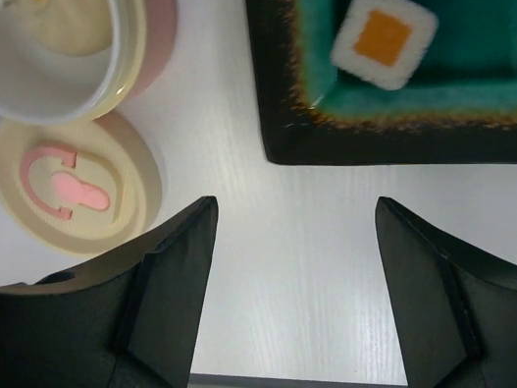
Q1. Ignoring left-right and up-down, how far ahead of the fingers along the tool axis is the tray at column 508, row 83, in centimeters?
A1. 7.3 cm

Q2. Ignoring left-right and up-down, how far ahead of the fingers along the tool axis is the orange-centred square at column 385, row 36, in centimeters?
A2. 7.6 cm

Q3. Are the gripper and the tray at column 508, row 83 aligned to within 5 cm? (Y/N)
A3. N

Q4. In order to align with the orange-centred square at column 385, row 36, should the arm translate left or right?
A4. right

